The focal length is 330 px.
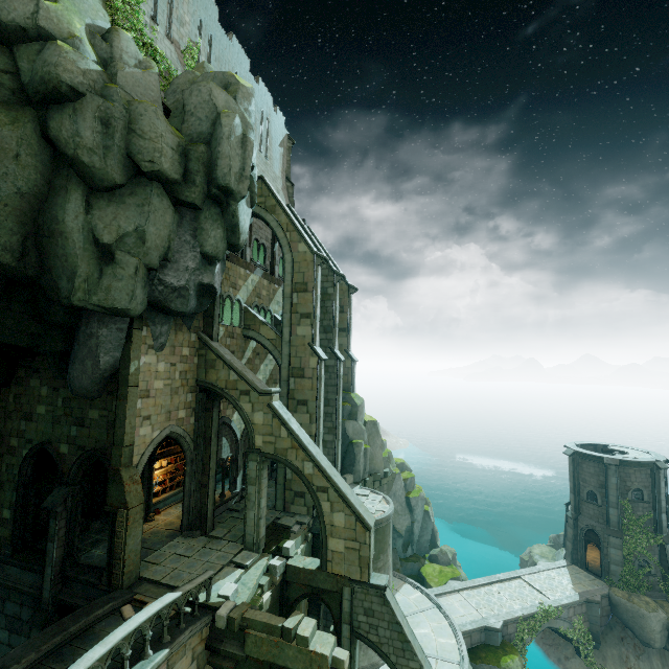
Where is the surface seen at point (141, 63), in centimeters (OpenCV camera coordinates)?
(-818, -1151, 1420)

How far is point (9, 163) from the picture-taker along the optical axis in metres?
11.2

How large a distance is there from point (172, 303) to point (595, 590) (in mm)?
36146

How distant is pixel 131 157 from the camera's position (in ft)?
42.0

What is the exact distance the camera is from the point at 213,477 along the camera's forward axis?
57.7 ft

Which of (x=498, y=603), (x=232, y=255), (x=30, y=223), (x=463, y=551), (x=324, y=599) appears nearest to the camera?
(x=30, y=223)

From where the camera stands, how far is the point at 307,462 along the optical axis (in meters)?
15.6

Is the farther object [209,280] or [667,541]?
[667,541]

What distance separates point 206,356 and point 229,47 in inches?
851

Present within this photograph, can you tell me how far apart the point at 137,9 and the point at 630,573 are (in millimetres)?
47811

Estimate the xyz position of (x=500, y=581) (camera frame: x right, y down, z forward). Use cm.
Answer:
(1323, 1975, 2672)

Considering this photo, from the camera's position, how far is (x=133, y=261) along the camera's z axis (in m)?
13.1

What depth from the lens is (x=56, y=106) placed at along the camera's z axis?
11.6 m

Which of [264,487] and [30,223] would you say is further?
[264,487]

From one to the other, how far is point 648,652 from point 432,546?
1599cm

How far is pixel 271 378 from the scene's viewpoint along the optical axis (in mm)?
25875

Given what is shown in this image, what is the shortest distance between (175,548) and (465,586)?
22.3m

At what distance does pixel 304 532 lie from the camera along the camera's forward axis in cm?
1877

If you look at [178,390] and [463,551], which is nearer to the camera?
[178,390]

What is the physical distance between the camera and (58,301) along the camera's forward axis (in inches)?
518

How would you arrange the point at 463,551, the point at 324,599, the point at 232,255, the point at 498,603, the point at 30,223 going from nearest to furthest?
the point at 30,223
the point at 324,599
the point at 232,255
the point at 498,603
the point at 463,551

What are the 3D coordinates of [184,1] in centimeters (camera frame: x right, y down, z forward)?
(-847, -1880, 1889)

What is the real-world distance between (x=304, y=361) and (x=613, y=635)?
30.9 metres
